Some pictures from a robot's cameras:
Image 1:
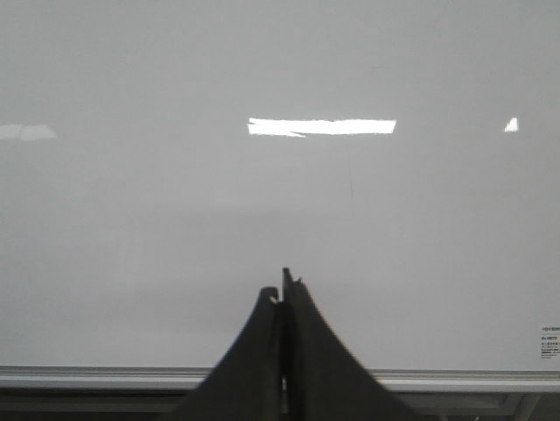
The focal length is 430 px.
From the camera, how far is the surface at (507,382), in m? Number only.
0.370
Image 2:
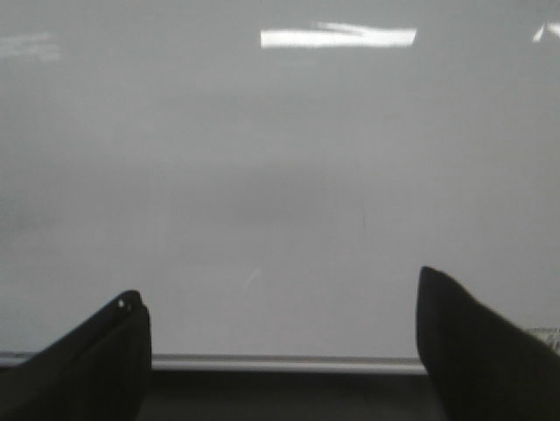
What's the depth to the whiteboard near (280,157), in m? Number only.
0.380
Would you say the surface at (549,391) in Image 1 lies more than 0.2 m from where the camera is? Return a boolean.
True
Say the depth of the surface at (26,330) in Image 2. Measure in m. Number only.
0.451
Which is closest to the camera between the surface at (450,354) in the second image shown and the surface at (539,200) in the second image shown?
surface at (450,354) in the second image shown
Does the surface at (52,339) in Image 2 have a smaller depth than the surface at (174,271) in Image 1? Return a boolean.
False
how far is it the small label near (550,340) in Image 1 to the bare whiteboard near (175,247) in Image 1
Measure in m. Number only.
0.325
